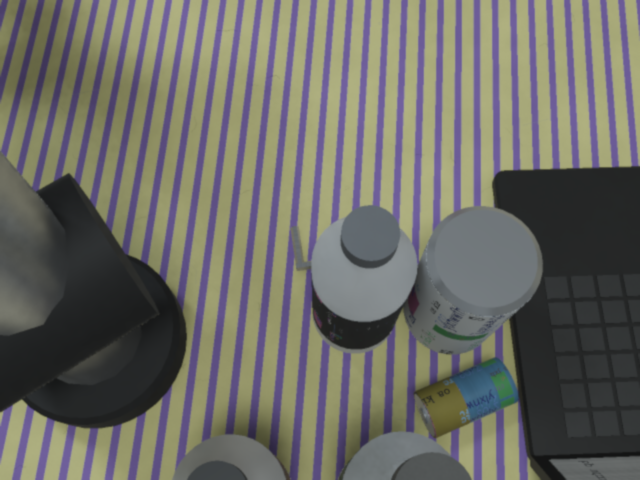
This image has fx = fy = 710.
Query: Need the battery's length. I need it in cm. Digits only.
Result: 6.4
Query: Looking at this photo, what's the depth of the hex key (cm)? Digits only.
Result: 52.6
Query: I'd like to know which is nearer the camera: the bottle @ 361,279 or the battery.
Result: bottle
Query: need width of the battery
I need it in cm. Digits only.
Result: 3.2
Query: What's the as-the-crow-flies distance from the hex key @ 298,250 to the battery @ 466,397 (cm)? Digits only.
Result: 15.8
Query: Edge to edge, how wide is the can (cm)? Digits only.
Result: 6.1
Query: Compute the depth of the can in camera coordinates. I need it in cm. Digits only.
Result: 39.8
